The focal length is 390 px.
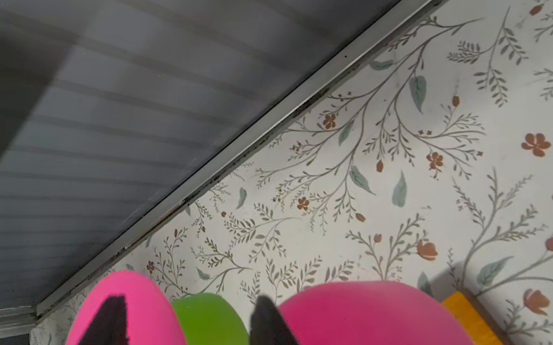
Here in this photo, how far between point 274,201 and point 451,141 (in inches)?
7.87

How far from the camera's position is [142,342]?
11.0cm

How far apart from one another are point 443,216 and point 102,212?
48.1 cm

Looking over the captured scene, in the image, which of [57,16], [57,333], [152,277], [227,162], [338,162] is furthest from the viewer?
[57,333]

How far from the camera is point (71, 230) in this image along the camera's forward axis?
63.2cm

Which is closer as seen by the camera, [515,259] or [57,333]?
[515,259]

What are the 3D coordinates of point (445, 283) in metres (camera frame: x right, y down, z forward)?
(0.134, 0.082, 0.392)

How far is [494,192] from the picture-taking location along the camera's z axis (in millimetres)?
371

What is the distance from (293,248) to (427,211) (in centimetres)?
14.8

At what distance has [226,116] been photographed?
1.667ft

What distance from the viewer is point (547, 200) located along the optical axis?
1.156 ft

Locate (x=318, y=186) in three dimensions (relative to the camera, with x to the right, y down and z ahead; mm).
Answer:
(41, 12, 465)

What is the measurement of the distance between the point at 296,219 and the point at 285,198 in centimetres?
2.6

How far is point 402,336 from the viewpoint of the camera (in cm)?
18.6

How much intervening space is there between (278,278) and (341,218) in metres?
0.106

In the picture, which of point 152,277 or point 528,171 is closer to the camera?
point 528,171

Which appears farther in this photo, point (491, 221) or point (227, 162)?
point (227, 162)

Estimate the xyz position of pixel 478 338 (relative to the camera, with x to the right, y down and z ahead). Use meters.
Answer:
(0.141, 0.110, 0.357)

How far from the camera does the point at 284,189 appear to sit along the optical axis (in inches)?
19.30

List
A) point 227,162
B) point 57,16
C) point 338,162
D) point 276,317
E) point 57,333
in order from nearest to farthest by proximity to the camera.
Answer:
1. point 276,317
2. point 57,16
3. point 338,162
4. point 227,162
5. point 57,333

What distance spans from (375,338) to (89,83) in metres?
0.308

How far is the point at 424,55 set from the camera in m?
0.402

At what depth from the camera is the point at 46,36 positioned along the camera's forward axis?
0.915ft
